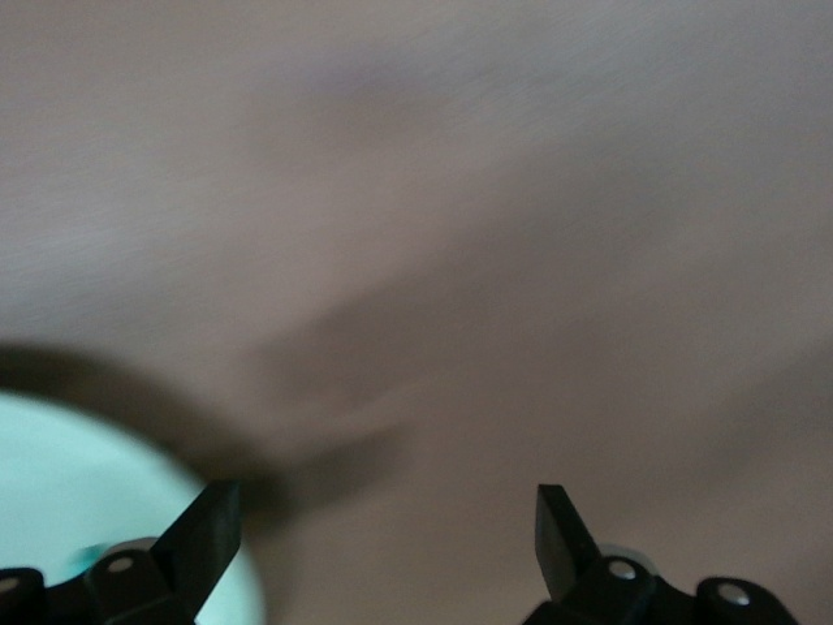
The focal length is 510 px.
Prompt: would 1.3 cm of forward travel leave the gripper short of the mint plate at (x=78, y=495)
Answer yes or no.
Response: Yes.

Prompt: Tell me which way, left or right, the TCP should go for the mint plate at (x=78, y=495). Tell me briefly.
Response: From what I can see, left.

